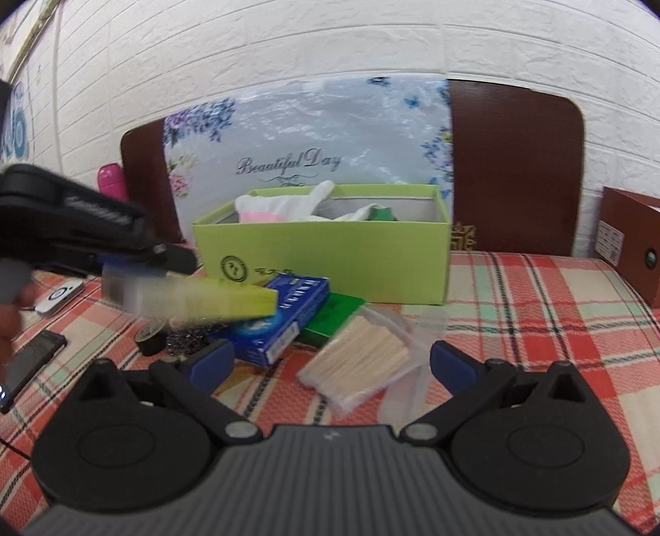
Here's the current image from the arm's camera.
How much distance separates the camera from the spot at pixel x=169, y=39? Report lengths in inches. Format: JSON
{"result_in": 15.8}
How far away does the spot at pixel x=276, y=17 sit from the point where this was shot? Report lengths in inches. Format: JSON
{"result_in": 13.9}
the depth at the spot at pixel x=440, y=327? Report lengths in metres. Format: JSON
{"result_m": 0.261}
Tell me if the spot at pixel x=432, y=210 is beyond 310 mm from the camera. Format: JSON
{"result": true}
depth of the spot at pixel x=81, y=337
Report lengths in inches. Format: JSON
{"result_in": 10.9}
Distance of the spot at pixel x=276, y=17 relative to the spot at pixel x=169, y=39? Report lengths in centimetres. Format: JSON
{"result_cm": 23.1}
